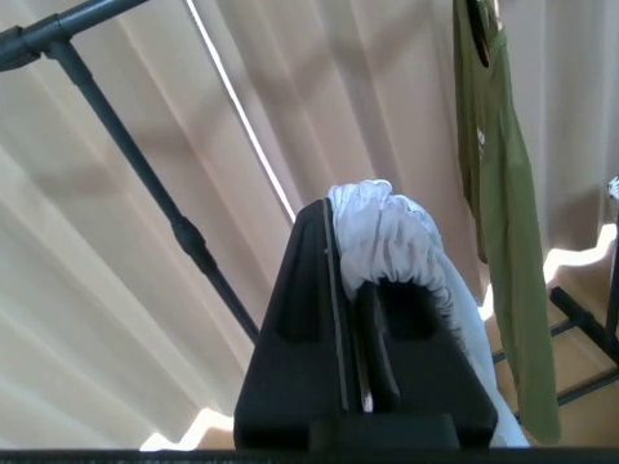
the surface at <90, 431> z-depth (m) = 1.210
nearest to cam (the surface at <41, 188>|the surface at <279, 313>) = surface at <279, 313>
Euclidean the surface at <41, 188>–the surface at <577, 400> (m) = 1.279
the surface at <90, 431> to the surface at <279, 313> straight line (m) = 1.407
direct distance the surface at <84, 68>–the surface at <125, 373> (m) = 0.905
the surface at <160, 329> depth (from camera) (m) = 1.052
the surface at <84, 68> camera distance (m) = 0.450
